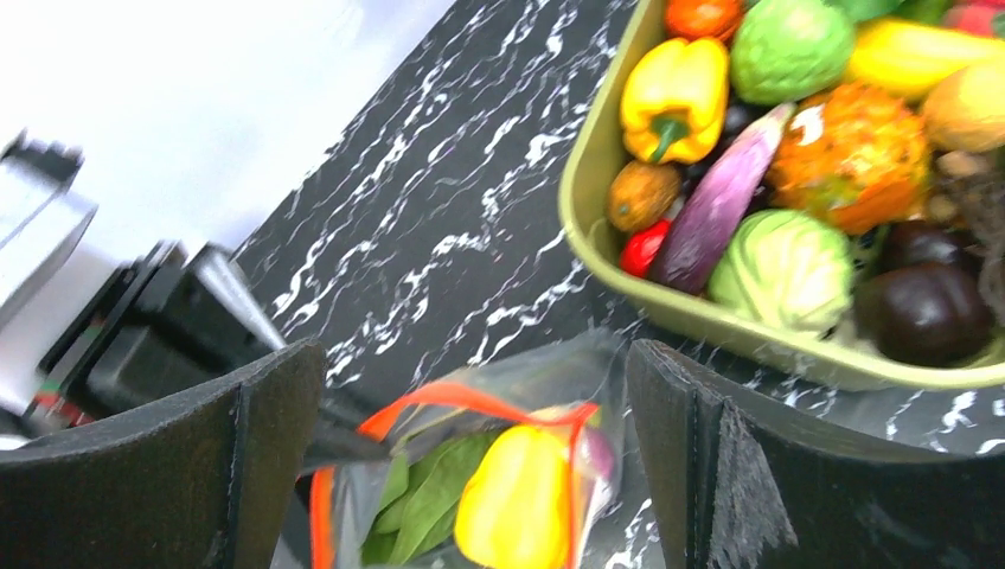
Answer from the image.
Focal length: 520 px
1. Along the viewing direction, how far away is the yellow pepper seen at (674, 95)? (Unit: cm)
33.9 centimetres
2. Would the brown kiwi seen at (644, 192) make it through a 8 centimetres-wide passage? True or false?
true
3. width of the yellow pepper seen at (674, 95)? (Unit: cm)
7.0 centimetres
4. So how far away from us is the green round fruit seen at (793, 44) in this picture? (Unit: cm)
32.3 centimetres
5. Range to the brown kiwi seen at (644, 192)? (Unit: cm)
38.2 centimetres
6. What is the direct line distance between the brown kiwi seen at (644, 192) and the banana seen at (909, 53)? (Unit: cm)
20.4 centimetres
